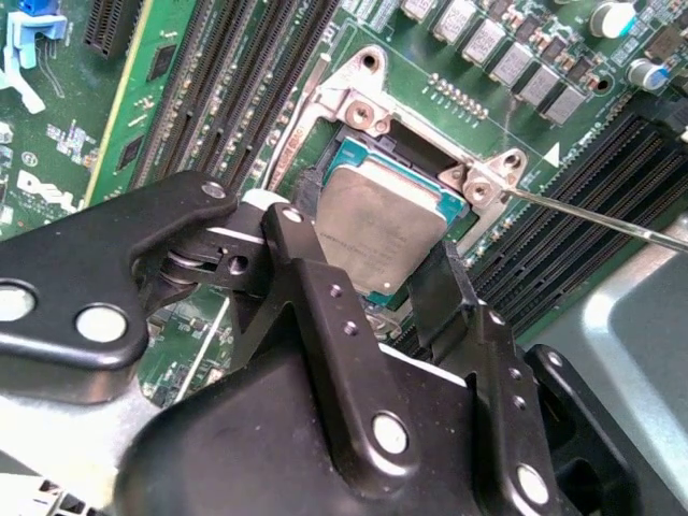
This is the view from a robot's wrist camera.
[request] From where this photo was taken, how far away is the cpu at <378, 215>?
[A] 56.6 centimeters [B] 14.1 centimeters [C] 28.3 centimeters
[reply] B
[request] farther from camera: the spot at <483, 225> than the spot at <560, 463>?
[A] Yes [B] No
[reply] A
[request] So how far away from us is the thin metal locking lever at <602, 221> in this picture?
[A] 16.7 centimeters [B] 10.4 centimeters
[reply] B
